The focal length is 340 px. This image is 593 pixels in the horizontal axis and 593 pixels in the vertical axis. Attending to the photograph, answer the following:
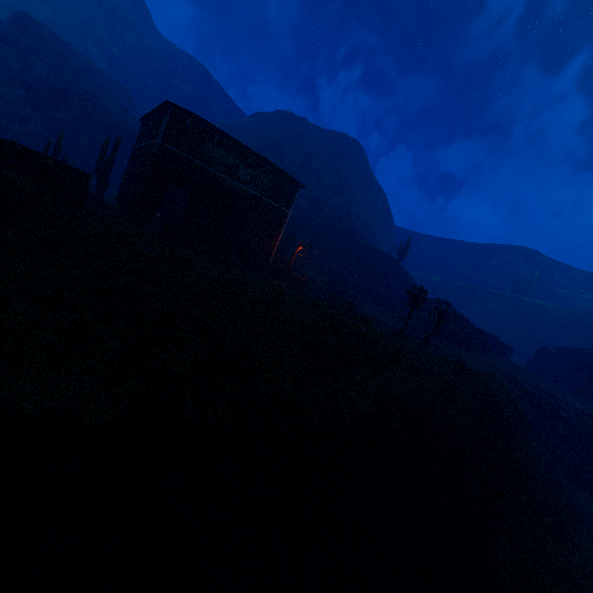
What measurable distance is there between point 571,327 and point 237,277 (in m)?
60.1

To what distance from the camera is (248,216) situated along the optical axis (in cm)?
2154

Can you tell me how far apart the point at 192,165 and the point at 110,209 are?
8.42 m

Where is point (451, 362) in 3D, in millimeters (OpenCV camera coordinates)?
(8877, 3797, 19487)

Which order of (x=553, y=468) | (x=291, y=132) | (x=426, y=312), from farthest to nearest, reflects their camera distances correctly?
(x=291, y=132)
(x=426, y=312)
(x=553, y=468)

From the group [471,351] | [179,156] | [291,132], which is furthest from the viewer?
[291,132]

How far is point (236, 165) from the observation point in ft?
72.2

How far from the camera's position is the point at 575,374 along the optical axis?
3608cm

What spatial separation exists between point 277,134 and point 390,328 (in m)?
48.8

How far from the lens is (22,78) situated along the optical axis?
39.0 m

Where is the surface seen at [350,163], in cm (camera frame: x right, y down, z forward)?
(1039, -2592, 6603)

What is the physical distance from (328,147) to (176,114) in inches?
2015

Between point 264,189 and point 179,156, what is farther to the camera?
point 264,189

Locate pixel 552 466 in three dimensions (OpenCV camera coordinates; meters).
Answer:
(16.85, 11.16, 22.40)

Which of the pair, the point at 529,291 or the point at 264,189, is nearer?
the point at 264,189

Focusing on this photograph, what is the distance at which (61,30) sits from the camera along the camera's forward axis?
6592 centimetres

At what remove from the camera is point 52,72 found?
4186 cm

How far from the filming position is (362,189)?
202 ft

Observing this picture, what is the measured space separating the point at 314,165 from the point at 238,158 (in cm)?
3838

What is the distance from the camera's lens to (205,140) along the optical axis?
67.4ft

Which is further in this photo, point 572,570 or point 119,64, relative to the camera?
point 119,64

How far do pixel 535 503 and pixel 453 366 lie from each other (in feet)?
22.3

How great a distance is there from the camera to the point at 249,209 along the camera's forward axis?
21308 millimetres
